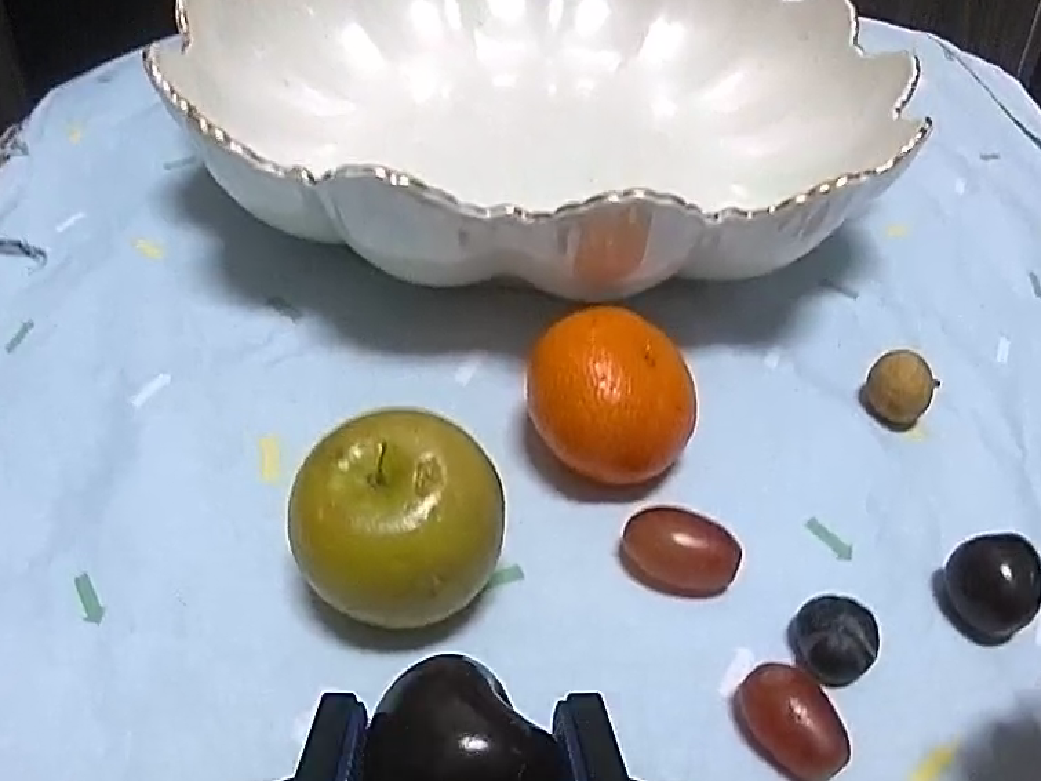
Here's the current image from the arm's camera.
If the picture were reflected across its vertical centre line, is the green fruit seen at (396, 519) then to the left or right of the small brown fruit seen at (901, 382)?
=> right
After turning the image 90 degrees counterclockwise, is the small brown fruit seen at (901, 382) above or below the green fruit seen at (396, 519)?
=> above
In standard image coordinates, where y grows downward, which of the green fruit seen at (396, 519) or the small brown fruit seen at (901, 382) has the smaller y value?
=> the small brown fruit
